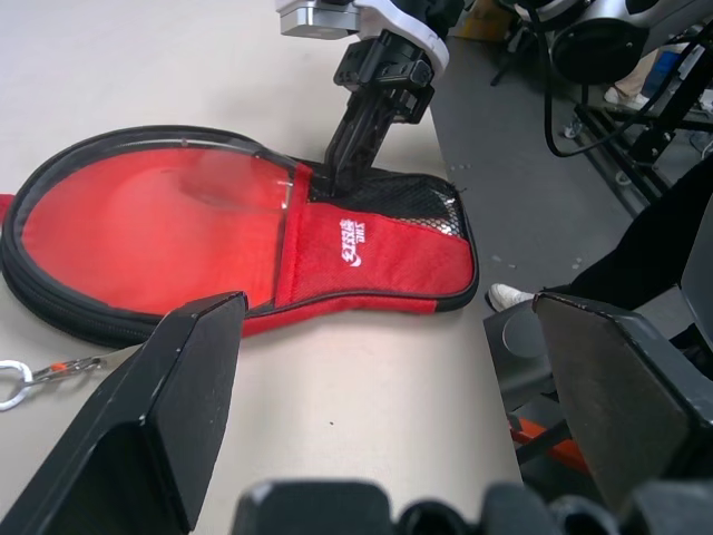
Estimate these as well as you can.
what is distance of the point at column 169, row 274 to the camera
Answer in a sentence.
The distance from the camera to the point at column 169, row 274 comes out to 236 mm.
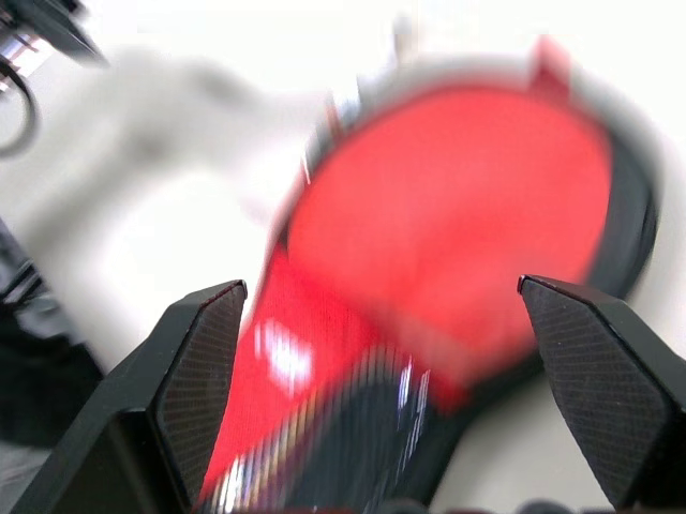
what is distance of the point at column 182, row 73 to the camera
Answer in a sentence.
The distance from the camera to the point at column 182, row 73 comes out to 398 mm.
